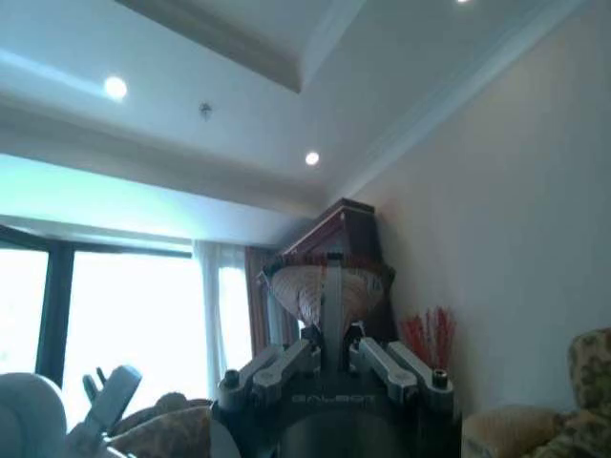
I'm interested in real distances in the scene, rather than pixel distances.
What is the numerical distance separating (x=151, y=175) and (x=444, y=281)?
7.814ft

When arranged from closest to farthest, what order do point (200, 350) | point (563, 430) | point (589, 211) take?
point (563, 430), point (589, 211), point (200, 350)

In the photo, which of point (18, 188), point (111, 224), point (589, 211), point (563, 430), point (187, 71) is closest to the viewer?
point (563, 430)

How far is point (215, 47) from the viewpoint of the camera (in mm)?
1936

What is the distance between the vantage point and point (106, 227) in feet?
9.60

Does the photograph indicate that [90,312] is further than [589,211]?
Yes

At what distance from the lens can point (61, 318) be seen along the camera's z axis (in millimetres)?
2812

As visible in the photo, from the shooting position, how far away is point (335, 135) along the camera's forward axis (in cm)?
276.4

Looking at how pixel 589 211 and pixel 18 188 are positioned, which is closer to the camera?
pixel 589 211

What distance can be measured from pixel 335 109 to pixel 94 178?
1881 millimetres

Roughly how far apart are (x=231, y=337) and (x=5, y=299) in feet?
6.47

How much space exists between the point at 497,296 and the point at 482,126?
0.90 metres

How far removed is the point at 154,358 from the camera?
3.17 m

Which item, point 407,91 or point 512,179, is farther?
point 407,91

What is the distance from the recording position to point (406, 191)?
2.67 m

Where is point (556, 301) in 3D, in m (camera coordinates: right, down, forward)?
(1.434, 0.290, 1.785)

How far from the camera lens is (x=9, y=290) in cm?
264.5

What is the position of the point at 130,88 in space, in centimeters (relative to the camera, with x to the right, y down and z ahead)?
(-119.1, -73.6, 205.1)

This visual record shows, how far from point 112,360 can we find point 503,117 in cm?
363.3

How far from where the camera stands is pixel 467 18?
2020 mm

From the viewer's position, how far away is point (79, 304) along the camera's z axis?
2934 millimetres

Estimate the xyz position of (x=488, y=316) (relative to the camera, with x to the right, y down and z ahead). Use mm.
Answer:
(1202, 407, 2067)

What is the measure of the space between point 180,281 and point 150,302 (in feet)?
1.20
